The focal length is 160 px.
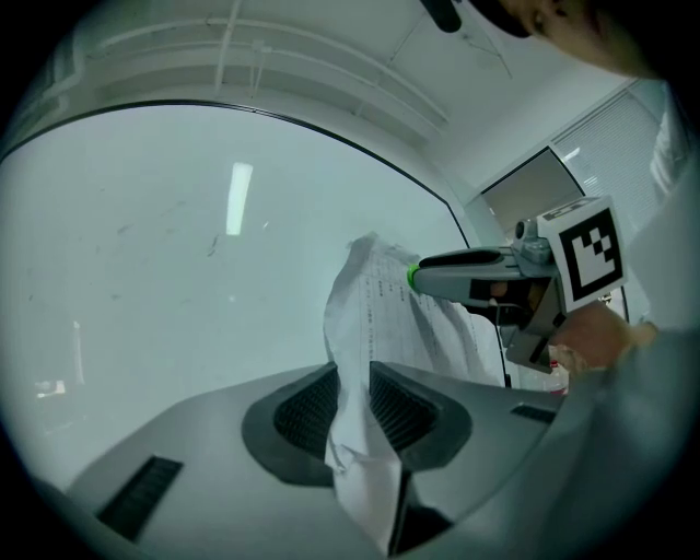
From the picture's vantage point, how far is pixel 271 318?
0.094m

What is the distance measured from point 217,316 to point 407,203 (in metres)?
0.308

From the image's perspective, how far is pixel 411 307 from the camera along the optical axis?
172 mm

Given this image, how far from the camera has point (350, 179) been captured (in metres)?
0.200

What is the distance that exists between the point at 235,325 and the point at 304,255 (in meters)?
0.068

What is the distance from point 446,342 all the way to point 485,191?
2.022 meters

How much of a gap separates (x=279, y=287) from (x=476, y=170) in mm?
2189

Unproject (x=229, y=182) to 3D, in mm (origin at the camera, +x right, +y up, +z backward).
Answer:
(-100, 81, -105)

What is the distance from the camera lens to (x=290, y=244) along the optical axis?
119 mm

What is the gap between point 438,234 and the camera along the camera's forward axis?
0.999ft

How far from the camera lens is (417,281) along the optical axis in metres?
0.167

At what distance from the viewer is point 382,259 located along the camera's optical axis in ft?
0.567

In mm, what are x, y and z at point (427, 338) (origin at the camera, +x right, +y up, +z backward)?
(84, -65, -169)

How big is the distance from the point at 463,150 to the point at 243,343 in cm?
240.6

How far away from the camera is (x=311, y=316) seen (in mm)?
109

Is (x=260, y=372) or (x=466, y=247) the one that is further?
(x=466, y=247)

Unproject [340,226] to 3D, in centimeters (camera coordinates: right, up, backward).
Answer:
(-1.1, 5.2, -15.6)

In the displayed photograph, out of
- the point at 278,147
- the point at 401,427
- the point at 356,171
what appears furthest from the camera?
the point at 356,171

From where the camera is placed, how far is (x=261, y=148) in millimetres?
136

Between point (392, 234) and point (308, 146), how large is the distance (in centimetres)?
16.5

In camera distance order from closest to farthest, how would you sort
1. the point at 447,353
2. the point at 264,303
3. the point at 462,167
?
the point at 264,303 → the point at 447,353 → the point at 462,167

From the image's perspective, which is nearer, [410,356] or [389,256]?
[410,356]
